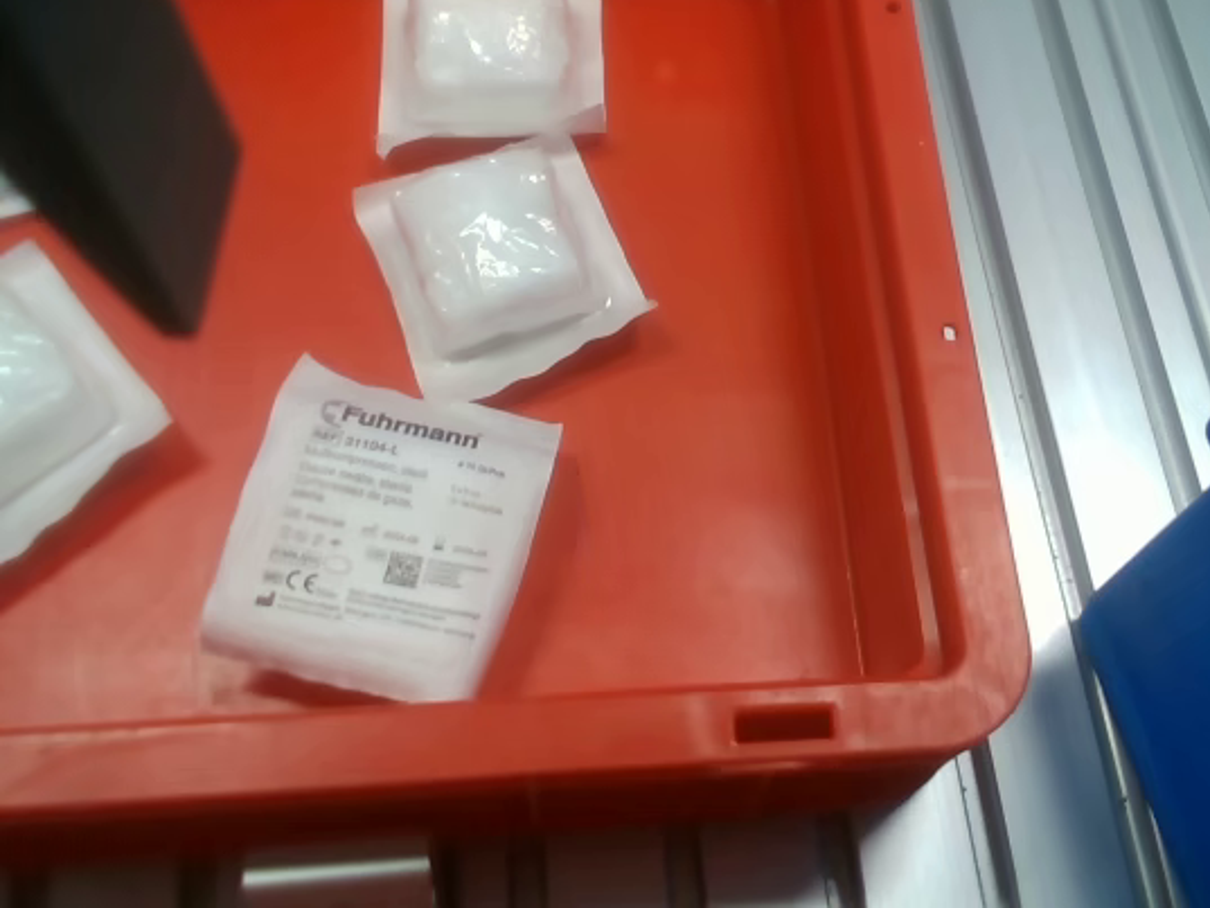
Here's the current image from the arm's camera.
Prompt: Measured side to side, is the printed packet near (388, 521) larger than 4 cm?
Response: yes

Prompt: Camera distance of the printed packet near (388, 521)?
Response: 350 mm.

